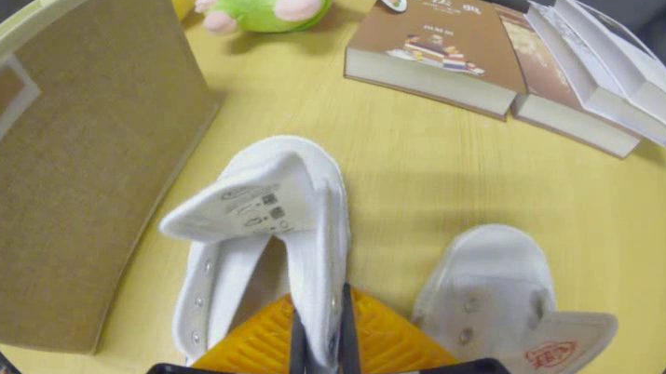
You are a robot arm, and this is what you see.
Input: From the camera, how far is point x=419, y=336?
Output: Around 9.8 centimeters.
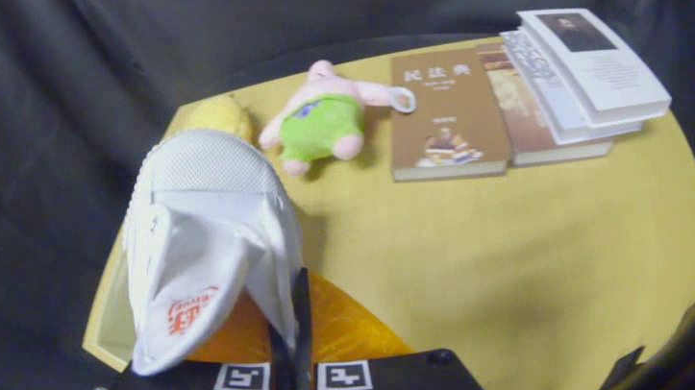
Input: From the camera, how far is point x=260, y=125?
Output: Around 60.7 centimeters.
